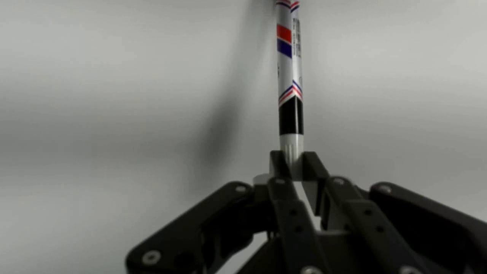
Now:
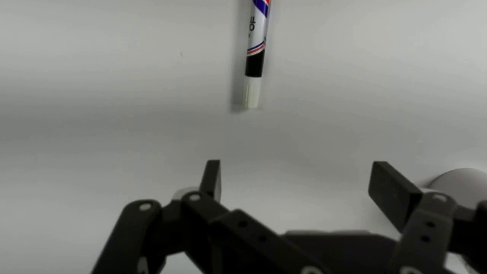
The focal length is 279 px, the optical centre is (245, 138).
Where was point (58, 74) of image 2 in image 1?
[70, 166]
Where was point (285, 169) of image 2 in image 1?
hidden
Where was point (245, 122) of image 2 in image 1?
hidden
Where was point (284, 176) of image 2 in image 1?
hidden
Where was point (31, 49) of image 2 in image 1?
[38, 141]
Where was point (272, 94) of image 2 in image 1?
hidden
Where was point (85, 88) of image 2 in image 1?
[101, 178]
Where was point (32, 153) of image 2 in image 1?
[35, 259]
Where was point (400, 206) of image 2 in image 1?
on the gripper
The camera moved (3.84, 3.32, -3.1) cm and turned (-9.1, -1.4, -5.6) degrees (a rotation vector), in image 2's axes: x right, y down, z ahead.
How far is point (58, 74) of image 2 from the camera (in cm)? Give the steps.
Same point in image 1: (70, 166)
Lens distortion: small
With the camera's turn undone = (70, 166) rotated by (9.1, 1.4, 5.6) degrees = (79, 105)
Disparity in y = 105 - 74 = 31 px
Pixels from centre = 105 - 138 = -33 px
Depth = (focal length × move down - pixels from centre × move ahead) / disparity = (279 × 3.32 - (-33) × (-3.1)) / 31 = (926.28 - 102.3) / 31 = 823.98 / 31 = 26.6 cm
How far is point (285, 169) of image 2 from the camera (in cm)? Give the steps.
Same point in image 1: hidden, so can't triangulate
Depth by eye ≈ 29.4 cm
